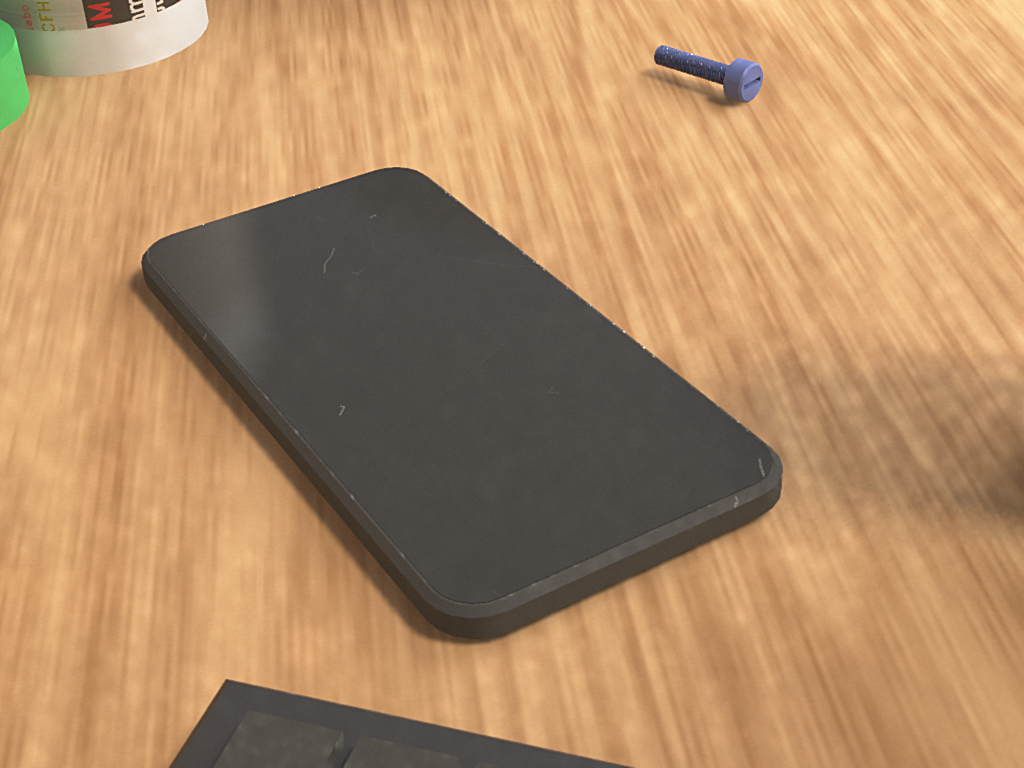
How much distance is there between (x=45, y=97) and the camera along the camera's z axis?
0.485 metres

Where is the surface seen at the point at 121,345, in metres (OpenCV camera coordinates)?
(-0.089, -0.009, 0.372)

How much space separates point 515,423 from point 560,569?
1.77 inches

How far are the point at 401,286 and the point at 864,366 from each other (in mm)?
105

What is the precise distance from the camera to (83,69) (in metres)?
0.495

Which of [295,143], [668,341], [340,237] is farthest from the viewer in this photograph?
[295,143]

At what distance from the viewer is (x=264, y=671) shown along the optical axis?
28.4 cm

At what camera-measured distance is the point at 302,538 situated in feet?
1.026

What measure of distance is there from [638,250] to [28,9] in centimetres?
21.3

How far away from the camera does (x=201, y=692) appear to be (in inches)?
11.04

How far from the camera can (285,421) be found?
13.02 inches

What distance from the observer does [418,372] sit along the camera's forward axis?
342mm

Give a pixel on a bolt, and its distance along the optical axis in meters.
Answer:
(731,77), 0.454 meters

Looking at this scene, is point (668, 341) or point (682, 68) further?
point (682, 68)

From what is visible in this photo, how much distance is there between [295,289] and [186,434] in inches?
1.89

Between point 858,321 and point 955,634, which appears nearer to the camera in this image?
point 955,634

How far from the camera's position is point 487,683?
279 millimetres

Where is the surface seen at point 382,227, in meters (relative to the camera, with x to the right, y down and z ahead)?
(-0.031, -0.038, 0.394)
